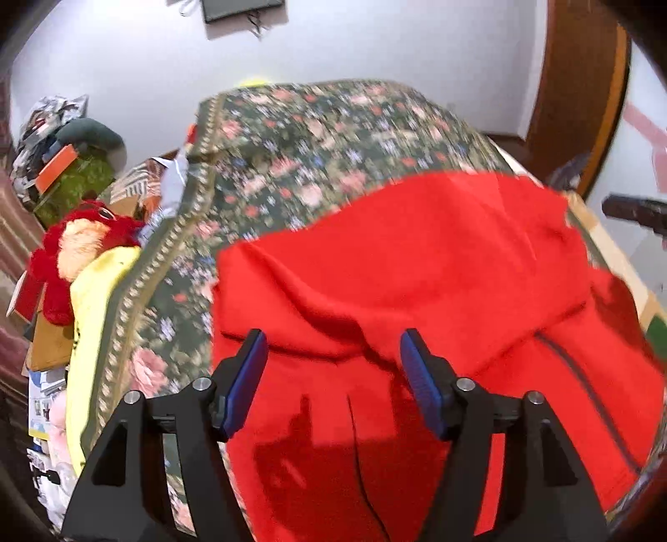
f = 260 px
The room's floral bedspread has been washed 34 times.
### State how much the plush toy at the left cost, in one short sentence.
I can't tell the plush toy's price from the photo.

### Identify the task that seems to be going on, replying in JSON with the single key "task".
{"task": "folding or spreading out a garment"}

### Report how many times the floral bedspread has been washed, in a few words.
34 times

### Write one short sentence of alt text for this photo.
Two black grippers with blue tips reach over a red garment lying on a floral cover.

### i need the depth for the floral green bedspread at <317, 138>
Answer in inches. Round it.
Somewhere near 21 inches.

